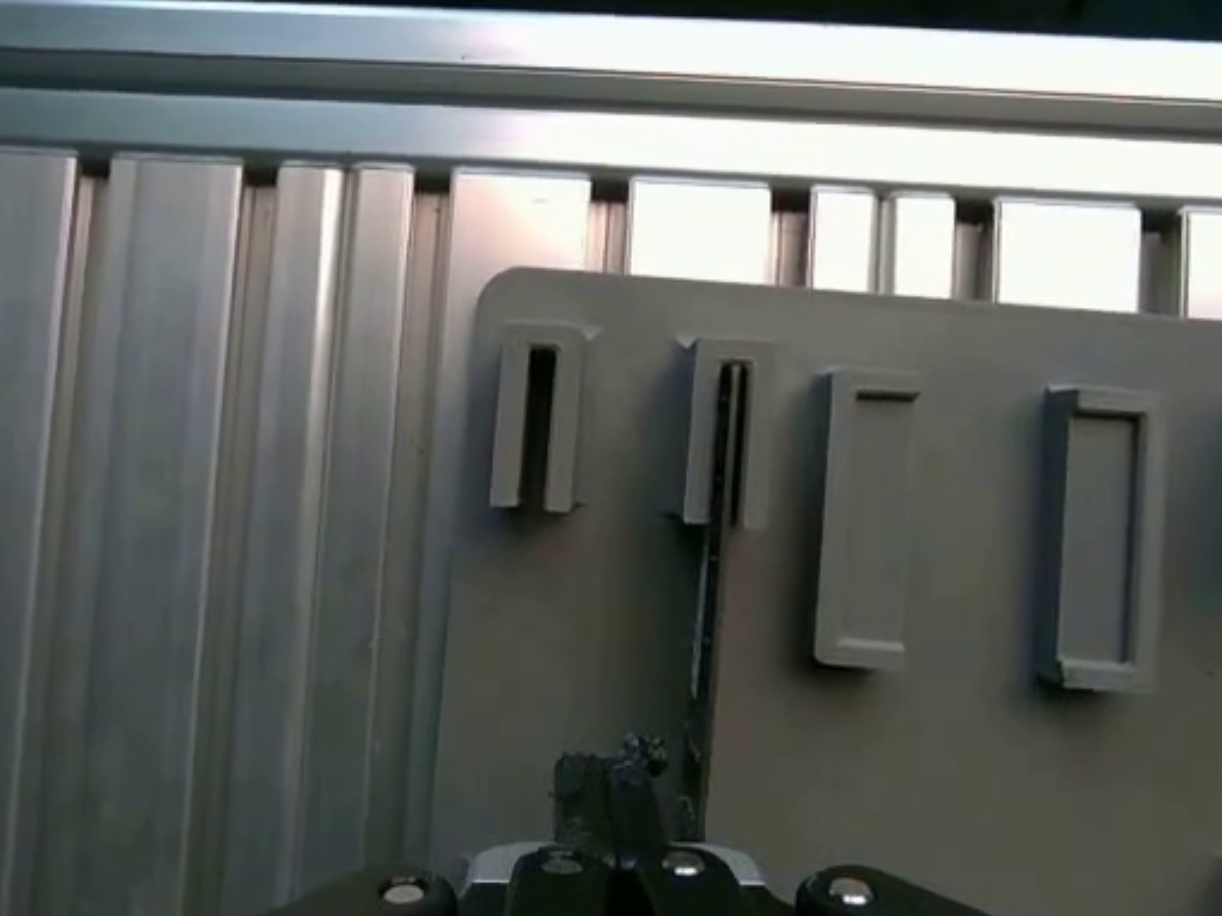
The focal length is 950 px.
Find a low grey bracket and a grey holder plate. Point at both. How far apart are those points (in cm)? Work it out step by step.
Low grey bracket: pixel (1103, 443), depth ≈ 18.4 cm
Grey holder plate: pixel (1012, 634), depth ≈ 19.2 cm
Gap in the image plane ≈ 4.2 cm
Depth gap = 19.2 - 18.4 = 0.8 cm
Straight-line distance = sqrt(gap in the image plane^2 + depth gap^2) = sqrt(4.2^2 + 0.8^2) = 4.3 cm
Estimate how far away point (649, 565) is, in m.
0.197
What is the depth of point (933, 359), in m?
0.195
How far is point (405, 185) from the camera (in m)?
0.209
